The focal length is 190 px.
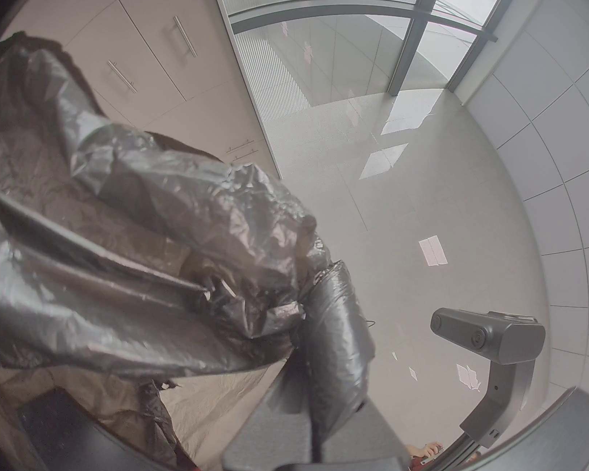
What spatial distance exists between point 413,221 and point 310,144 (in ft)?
3.095

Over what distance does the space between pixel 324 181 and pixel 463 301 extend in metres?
1.331

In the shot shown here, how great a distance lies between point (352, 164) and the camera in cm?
127.9

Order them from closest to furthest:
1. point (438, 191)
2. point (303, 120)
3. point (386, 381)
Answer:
point (386, 381) → point (438, 191) → point (303, 120)

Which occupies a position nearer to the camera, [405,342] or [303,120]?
[405,342]

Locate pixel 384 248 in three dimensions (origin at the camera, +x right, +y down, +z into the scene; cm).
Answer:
(57.9, 8.2, 112.6)

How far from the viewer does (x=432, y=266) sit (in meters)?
1.057

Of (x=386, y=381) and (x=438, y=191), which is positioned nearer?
(x=386, y=381)

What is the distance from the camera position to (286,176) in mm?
1312

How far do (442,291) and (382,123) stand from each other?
1.402m

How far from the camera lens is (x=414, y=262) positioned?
108.0cm

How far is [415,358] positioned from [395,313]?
14.73 inches

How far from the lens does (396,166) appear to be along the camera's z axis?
124.0 centimetres

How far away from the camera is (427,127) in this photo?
1289 millimetres

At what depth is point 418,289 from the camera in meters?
1.039

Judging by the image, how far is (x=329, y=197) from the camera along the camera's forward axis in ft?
4.075

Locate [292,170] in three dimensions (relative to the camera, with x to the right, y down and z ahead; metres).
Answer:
(-0.018, -0.469, 1.319)

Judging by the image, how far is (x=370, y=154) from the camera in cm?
128.5

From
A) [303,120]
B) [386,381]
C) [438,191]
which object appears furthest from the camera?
[303,120]

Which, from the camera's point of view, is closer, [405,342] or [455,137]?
[405,342]

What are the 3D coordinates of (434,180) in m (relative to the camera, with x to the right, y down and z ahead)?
(1.061, -0.438, 1.181)

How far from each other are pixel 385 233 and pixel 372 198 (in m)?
0.259

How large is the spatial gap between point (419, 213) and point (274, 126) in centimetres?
131.0
